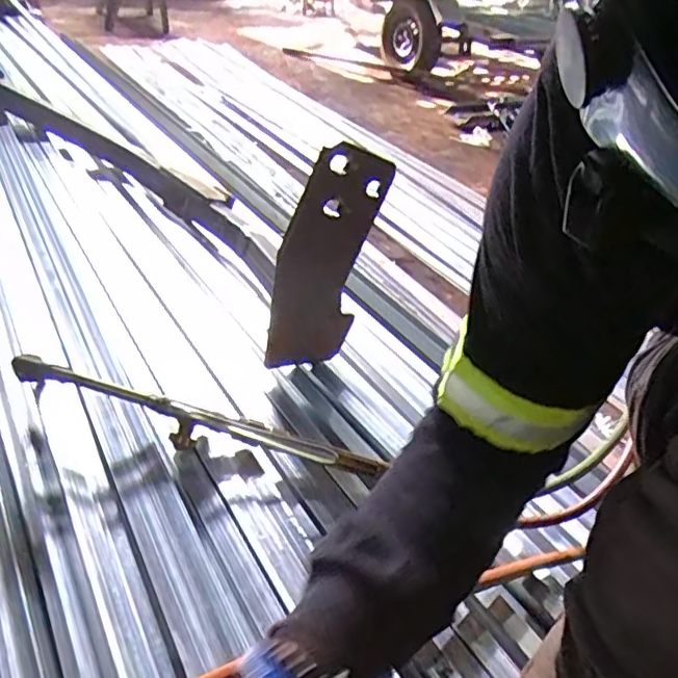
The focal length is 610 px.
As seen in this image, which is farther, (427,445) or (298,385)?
(298,385)

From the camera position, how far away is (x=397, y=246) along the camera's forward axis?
243.0 cm

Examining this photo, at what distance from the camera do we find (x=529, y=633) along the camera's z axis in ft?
1.854

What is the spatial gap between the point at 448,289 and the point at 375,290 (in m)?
0.290

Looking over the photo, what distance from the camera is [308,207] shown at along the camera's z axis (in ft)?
2.218

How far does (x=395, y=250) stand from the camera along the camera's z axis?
2437mm

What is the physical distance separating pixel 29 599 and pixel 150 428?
18.2 cm

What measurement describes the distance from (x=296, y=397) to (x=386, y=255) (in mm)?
1646

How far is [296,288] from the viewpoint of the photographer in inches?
29.40

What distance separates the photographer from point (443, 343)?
2.362 metres

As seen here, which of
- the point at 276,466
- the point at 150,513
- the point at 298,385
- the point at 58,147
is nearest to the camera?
the point at 150,513

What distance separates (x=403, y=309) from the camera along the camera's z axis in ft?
7.869

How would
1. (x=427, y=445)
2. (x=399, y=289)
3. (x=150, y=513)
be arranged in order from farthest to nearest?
(x=399, y=289) → (x=150, y=513) → (x=427, y=445)

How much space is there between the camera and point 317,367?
0.870 meters

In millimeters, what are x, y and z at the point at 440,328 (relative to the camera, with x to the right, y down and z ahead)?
(394, -42, 2375)

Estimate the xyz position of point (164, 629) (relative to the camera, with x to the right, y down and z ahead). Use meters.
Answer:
(-0.144, 0.240, 0.505)

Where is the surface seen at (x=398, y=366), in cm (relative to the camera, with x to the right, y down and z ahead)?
(12.1, 5.6, 123.5)

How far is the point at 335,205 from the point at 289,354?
208mm

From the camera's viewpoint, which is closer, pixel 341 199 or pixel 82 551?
pixel 82 551

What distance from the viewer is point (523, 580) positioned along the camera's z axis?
0.628 meters

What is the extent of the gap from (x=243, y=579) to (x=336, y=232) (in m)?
0.407

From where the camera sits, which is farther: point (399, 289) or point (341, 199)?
point (399, 289)

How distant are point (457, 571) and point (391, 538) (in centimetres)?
5.7
